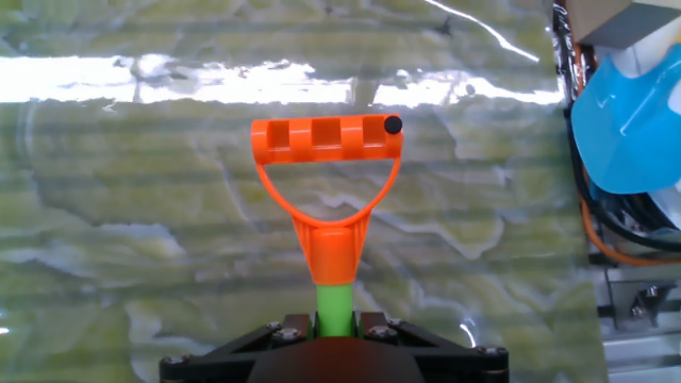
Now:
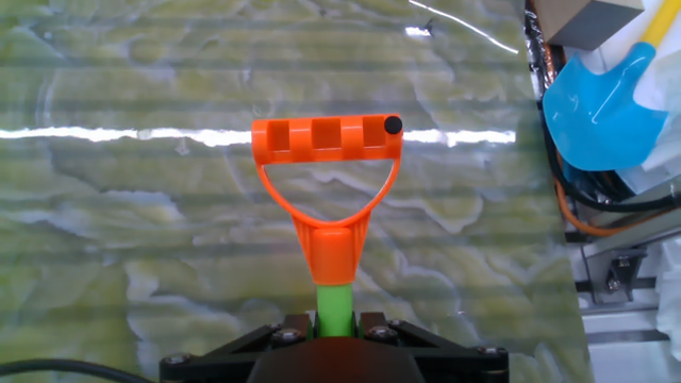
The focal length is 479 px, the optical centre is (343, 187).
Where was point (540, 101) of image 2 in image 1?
[567, 109]
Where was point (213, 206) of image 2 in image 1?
[215, 238]
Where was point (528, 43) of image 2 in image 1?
[555, 42]
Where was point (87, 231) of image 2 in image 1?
[82, 269]
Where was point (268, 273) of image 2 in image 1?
[276, 310]
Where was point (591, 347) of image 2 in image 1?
[611, 374]
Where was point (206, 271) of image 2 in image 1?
[211, 310]
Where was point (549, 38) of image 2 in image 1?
[580, 38]
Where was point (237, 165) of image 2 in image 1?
[240, 190]
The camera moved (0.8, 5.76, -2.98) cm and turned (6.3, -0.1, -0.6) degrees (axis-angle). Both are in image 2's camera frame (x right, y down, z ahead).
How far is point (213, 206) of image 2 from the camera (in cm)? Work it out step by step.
Match in image 1: (215, 238)
Lens distortion: small
Corrected for the turn = (215, 238) rotated by (-6.3, 0.1, 0.6) degrees = (213, 291)
Parallax in y = 291 − 206 = 85 px
Pixels from centre = 291 − 187 = 104 px
Depth = (focal length × move down − pixels from centre × move ahead) ÷ parallax = (479 × 5.76 − 104 × (-2.98)) ÷ 85 = (2759.04 − (-309.92)) ÷ 85 = 3068.96 ÷ 85 = 36.1 cm
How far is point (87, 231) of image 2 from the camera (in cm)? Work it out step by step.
Match in image 1: (82, 269)
Lens distortion: small
Corrected for the turn = (82, 269) rotated by (-6.3, 0.1, 0.6) degrees = (75, 322)
Parallax in y = 322 − 231 = 91 px
Pixels from centre = 322 − 187 = 135 px
Depth = (focal length × move down − pixels from centre × move ahead) ÷ parallax = (479 × 5.76 − 135 × (-2.98)) ÷ 91 = (2759.04 − (-402.3)) ÷ 91 = 3161.34 ÷ 91 = 34.7 cm
